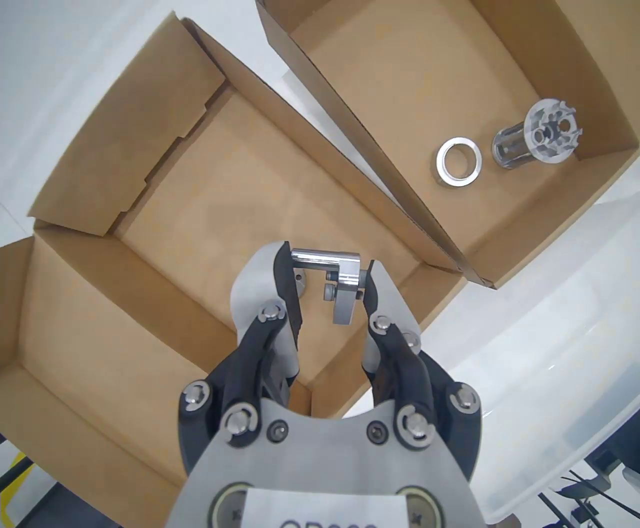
Compute the depth of the clamp block located at (345, 286) in camera coordinates. [centimetres] 12.9
Not the pixel distance, the real one: how far is point (213, 230) from the clamp block located at (345, 286)? [centimetres] 17.7
Work out how far point (256, 370) is from point (536, 439). [centimetres] 49.3
Which is farther away in this picture, point (536, 439) or point (213, 230)? point (536, 439)
